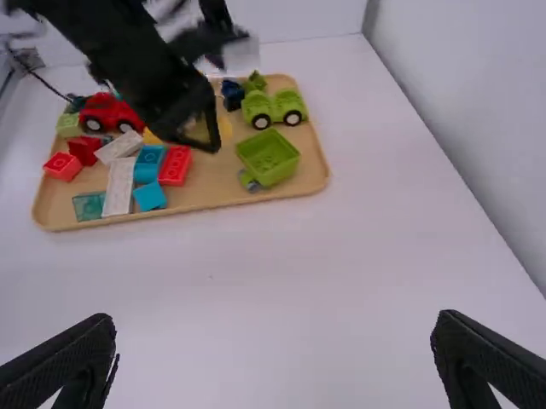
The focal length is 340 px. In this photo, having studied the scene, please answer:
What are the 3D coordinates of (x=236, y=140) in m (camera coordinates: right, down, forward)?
(-0.055, -0.102, 0.497)

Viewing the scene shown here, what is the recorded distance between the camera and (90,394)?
83 millimetres

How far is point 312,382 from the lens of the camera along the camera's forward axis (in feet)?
1.006

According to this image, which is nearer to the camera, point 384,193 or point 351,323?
point 351,323

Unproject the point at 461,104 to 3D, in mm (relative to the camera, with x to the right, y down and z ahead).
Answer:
(265, -148, 470)

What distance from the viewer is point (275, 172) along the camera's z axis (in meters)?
0.404

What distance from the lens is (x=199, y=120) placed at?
342 mm

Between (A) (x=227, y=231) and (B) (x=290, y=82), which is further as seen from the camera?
(B) (x=290, y=82)

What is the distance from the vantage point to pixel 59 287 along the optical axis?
0.364 meters

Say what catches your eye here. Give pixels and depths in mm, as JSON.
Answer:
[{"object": "wooden tray", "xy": [205, 189], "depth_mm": 440}]

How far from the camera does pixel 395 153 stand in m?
0.482

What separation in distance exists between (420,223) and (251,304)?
22.7cm

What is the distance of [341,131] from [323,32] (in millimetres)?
293

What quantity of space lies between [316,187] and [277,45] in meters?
0.386

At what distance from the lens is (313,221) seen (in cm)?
41.2

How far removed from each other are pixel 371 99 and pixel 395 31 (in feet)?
0.534

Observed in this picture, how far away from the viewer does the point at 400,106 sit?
548 mm

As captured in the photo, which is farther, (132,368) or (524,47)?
(524,47)
